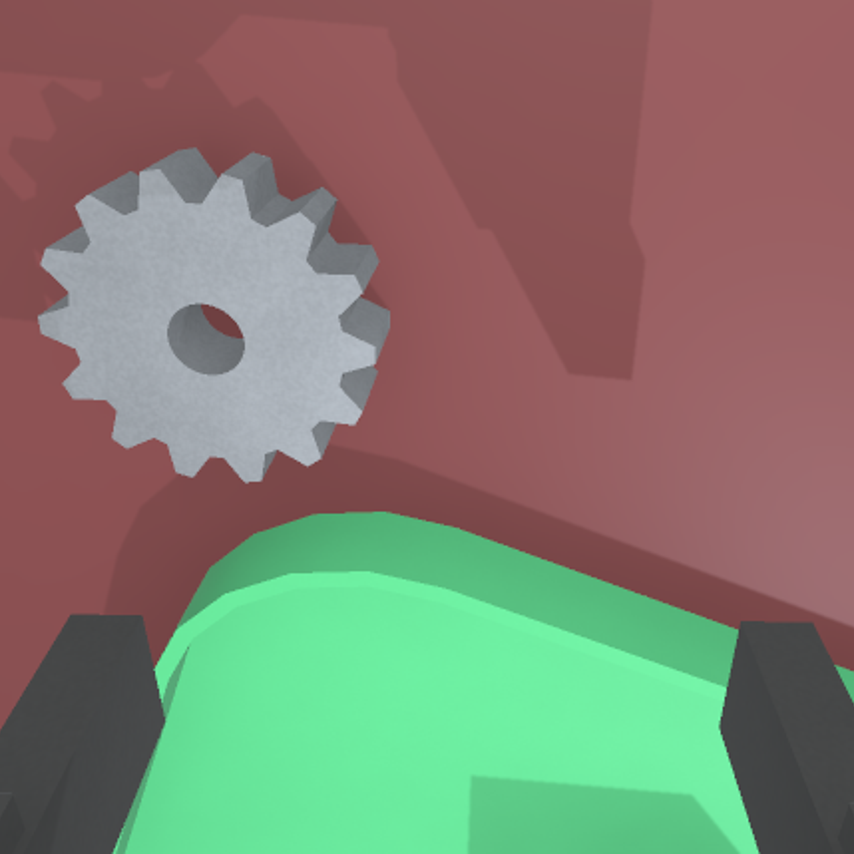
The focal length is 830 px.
Advance the TCP 0.7 inches along its approach direction: would it remain short of the gear at 235,271?
a. Yes b. No
Answer:
a
which way to nudge the arm for the gear at 235,271, left or right
a. left b. right
Answer:
a
Give the horizontal offset in the image from the fingertips to the spot at pixel 570,775.
a. left 1 inch b. right 1 inch
Answer:
b
Vertically, in the gripper's view, how far is the gear at 235,271 from the jaws' center line?
a. down 2 inches b. up 2 inches
Answer:
b
